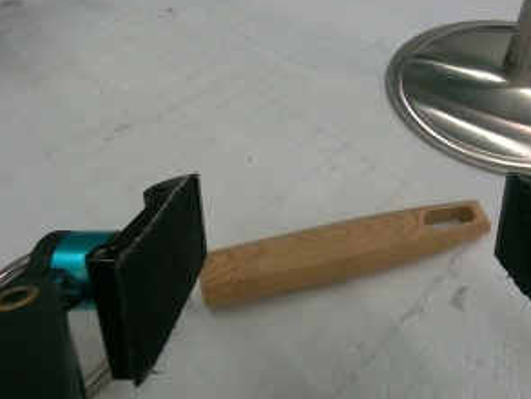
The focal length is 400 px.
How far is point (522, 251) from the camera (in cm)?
9.2
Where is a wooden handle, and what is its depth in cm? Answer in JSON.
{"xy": [316, 256], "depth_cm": 14.8}
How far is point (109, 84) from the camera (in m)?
0.261
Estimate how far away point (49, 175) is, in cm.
21.0
